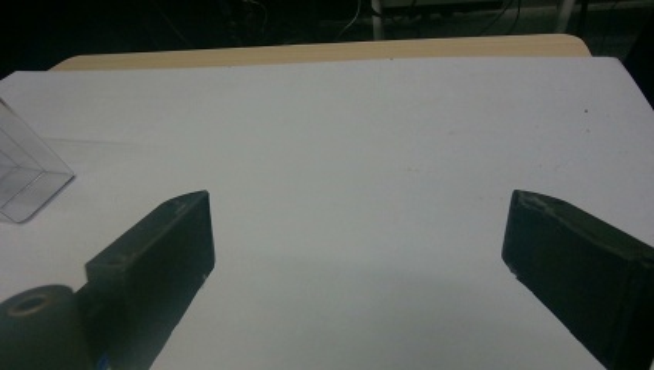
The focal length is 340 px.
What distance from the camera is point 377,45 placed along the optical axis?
0.433 m

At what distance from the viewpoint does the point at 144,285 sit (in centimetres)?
6.4

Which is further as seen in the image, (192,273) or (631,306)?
(192,273)

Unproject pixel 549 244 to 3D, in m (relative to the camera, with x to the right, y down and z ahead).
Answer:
(0.052, 0.014, 0.077)

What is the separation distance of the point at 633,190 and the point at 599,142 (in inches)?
1.77

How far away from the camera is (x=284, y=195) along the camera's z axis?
24.6 cm

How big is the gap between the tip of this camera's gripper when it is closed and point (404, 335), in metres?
0.091

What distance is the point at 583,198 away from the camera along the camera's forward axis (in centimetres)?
20.2

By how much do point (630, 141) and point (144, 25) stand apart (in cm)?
163.2

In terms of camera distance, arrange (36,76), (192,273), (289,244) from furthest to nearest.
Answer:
1. (36,76)
2. (289,244)
3. (192,273)

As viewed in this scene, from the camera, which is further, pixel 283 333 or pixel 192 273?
pixel 283 333

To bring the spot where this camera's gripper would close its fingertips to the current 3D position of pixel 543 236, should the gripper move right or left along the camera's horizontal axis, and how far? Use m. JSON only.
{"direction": "right", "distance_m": 0.042}

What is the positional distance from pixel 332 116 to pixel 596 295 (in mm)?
258

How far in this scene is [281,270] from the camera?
0.665 feet

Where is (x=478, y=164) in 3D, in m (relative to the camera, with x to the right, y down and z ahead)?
(0.107, -0.014, 0.235)

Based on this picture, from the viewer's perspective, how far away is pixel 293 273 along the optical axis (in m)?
0.200

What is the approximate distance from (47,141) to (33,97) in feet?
0.499

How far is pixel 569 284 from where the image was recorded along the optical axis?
0.072m

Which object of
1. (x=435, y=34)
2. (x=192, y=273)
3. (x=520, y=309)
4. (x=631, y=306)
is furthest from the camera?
(x=435, y=34)

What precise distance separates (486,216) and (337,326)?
111mm

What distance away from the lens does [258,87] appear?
36.9 cm

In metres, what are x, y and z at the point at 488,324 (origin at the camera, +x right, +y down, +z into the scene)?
(0.079, 0.068, 0.162)

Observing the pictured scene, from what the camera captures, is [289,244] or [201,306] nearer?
[201,306]

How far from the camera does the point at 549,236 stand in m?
0.077

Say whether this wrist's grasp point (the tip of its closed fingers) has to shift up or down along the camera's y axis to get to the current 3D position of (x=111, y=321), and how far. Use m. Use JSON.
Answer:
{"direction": "down", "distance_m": 0.018}

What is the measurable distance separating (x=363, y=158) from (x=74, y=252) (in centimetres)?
22.3

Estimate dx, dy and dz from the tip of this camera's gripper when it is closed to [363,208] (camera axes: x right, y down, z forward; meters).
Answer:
(0.016, 0.010, 0.113)
